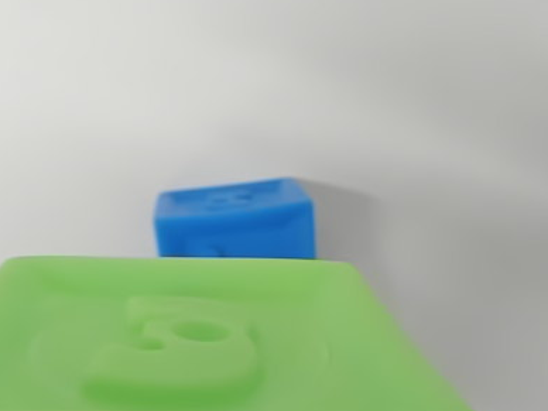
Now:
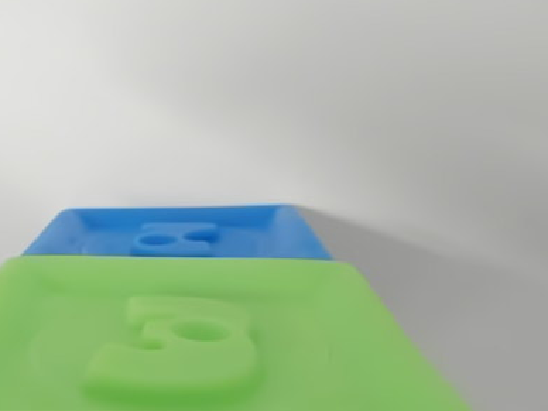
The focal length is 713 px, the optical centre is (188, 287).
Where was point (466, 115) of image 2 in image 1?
[383, 118]
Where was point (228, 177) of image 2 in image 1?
[252, 165]
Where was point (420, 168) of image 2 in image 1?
[360, 150]
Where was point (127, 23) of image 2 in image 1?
[191, 86]
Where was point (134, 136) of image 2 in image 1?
[198, 147]
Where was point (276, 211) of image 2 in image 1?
[281, 181]
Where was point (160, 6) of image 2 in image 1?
[208, 75]
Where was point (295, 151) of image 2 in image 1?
[289, 147]
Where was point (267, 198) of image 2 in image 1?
[276, 175]
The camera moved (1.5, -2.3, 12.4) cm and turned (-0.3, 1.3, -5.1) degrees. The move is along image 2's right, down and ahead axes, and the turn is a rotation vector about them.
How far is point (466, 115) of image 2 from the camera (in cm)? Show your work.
Match in image 1: (383, 118)
Lens distortion: small
With the camera's turn undone = (383, 118) rotated by (0.3, -1.3, 5.1) degrees = (380, 132)
Parallax in x = 380 - 466 = -86 px
Pixels from centre = 380 - 188 = 192 px
Depth = (focal length * move right - pixels from centre * move ahead) / parallax = (713 * 1.5 - 192 * 12.4) / (-86) = (1069.5 - 2380.8) / (-86) = -1311.3 / (-86) = 15.2 cm
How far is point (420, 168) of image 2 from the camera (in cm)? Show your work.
Match in image 1: (360, 150)
Lens distortion: small
With the camera's turn undone = (360, 150) rotated by (0.3, -1.3, 5.1) degrees = (355, 162)
Parallax in x = 355 - 420 = -65 px
Pixels from centre = 355 - 188 = 167 px
Depth = (focal length * move right - pixels from centre * move ahead) / parallax = (713 * 1.5 - 167 * 12.4) / (-65) = (1069.5 - 2070.8) / (-65) = -1001.3 / (-65) = 15.4 cm
